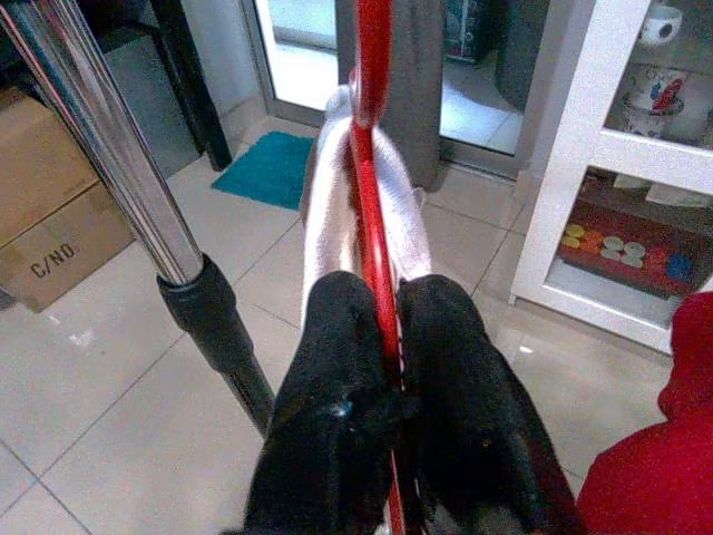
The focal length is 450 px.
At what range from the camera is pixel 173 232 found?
18.2cm

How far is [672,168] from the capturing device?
2.176ft

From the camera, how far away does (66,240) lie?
3.783ft

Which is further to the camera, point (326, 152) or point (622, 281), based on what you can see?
point (622, 281)

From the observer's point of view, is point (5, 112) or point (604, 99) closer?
point (604, 99)

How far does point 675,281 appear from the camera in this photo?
33.53 inches

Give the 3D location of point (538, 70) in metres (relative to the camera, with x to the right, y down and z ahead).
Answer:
(0.445, -0.467, 1.079)

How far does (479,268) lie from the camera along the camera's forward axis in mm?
1113

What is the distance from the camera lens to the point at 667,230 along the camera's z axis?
0.847 meters

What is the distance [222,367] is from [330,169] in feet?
0.561

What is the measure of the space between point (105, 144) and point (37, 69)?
0.087ft

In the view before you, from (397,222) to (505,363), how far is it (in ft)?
0.184

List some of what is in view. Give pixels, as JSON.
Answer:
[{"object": "thin red hanger", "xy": [365, 167]}]

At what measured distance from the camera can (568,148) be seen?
2.356 feet

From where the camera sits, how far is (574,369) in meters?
0.922

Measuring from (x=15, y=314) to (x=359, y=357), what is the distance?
1.433m

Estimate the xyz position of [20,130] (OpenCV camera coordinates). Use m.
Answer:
(-0.743, -0.291, 0.982)

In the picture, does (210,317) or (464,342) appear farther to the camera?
(210,317)
